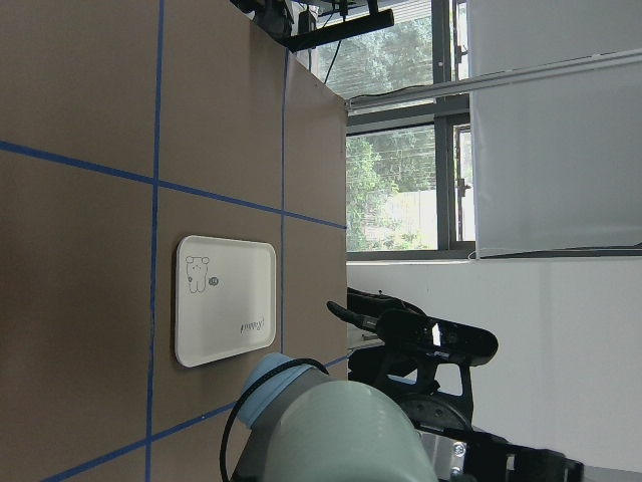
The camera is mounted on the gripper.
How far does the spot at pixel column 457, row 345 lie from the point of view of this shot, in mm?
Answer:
350 mm
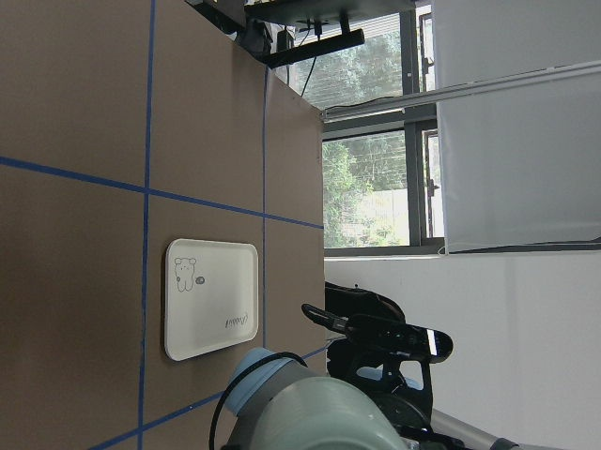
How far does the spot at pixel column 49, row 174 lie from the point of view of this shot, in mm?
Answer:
593 mm
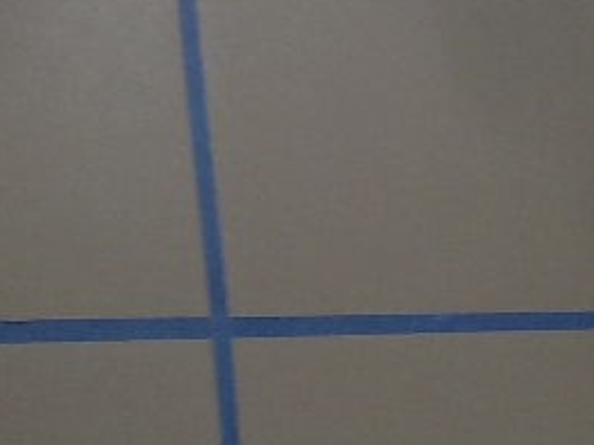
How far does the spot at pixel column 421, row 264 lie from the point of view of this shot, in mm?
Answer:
543 mm
